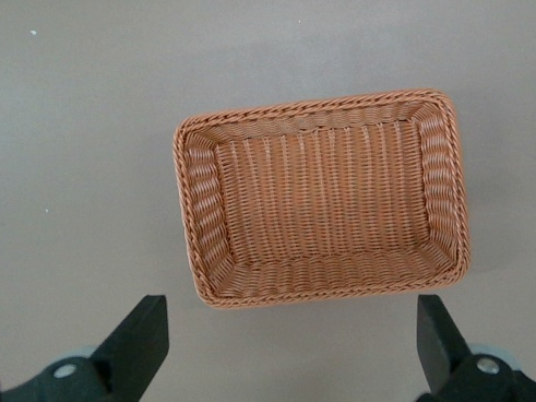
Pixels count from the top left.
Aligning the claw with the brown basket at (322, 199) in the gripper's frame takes 13 mm right and 47 mm down.
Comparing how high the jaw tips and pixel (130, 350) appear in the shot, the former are higher.
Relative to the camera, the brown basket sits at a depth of 571 mm.
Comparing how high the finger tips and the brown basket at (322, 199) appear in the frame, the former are lower.
